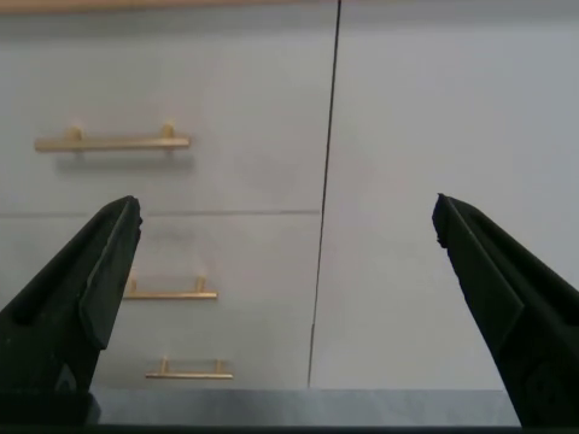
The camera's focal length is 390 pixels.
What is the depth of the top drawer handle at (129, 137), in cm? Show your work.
Real span ≈ 14.5 cm
Edge pixels: (37, 139), (186, 137)
Span in pixels = √((186 − 37)² + (139 − 137)²) = 149 px
Distance = focal length × real span ÷ span in pixels = 390 × 14.5 ÷ 149 = 38.0 cm
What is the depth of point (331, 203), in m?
0.421
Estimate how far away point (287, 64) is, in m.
0.319
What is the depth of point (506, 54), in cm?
30.4
